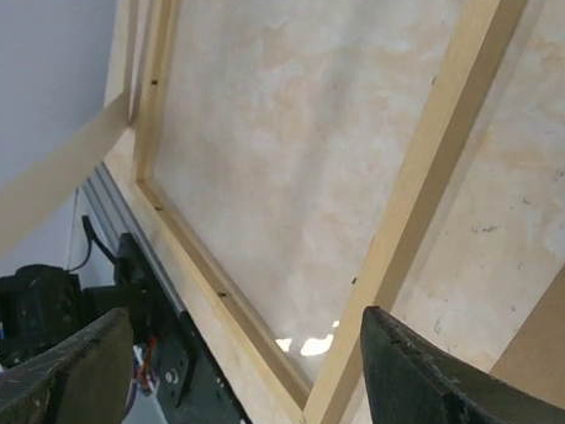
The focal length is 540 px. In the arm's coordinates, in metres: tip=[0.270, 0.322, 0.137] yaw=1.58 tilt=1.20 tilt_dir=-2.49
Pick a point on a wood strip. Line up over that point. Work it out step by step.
Wood strip: at (153, 52)
Going straight down, the gripper lands at: (503, 290)
Offset right in the picture ~ -0.327 m
Offset up in the picture ~ 0.182 m
Picture right, in the arm's axes = (cos(yaw), sin(yaw)) = (cos(1.58), sin(1.58)) = (-0.009, 1.000)
Picture up, in the arm's axes = (-sin(yaw), cos(yaw)) = (-1.000, -0.009)
Move = offset right * picture right + offset up * picture up = -0.327 * (-0.009, 1.000) + 0.182 * (-1.000, -0.009) = (-0.179, -0.329) m
New position = tip + move = (0.270, 0.322) + (-0.179, -0.329) = (0.091, -0.007) m
Length of the move = sqrt((-0.179)**2 + (-0.329)**2) = 0.375 m
Lined up before the move (within 0.02 m)? 0.375 >= 0.02, so no
